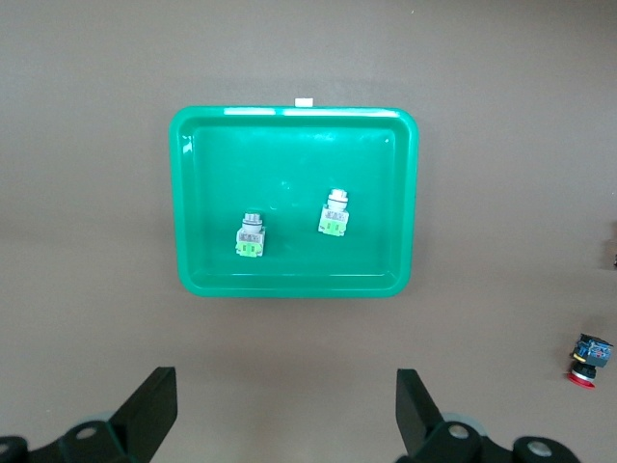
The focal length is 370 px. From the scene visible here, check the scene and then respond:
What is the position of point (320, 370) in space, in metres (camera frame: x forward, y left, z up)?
(0.598, -0.014, -0.217)

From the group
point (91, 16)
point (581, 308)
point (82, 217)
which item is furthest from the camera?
point (581, 308)

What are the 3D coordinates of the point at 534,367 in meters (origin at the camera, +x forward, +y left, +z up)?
(0.603, -0.363, -0.214)

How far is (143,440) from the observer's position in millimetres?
121

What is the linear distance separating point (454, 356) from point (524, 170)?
0.305 m

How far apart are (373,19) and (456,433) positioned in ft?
1.709

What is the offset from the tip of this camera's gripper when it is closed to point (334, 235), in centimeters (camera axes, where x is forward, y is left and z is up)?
(38.9, -4.4, 6.2)

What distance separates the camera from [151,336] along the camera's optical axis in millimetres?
582

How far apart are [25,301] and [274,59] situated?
1.703 ft

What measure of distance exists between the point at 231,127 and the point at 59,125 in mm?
241

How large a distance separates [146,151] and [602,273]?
0.706 meters

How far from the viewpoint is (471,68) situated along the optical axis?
508mm

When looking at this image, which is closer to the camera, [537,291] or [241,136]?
[241,136]

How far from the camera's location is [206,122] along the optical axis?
509 millimetres

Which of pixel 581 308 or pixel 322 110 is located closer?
pixel 322 110

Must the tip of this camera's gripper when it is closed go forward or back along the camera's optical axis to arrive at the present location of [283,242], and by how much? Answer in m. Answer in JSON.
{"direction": "forward", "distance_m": 0.391}

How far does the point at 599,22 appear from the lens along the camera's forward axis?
1.634ft

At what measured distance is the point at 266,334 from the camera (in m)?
0.583

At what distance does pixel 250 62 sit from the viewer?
1.648 ft

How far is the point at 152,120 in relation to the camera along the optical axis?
1.692 feet

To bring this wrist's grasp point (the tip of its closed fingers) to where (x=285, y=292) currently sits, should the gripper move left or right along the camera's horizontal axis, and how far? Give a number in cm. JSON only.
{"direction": "left", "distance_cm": 2.7}

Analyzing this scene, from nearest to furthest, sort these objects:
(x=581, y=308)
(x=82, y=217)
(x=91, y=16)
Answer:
(x=91, y=16) < (x=82, y=217) < (x=581, y=308)

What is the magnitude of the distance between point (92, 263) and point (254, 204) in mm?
262

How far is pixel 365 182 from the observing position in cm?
53.8

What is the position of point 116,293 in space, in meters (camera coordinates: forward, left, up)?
(0.567, 0.298, -0.088)

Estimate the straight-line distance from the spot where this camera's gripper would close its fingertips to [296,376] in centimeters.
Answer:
46.6
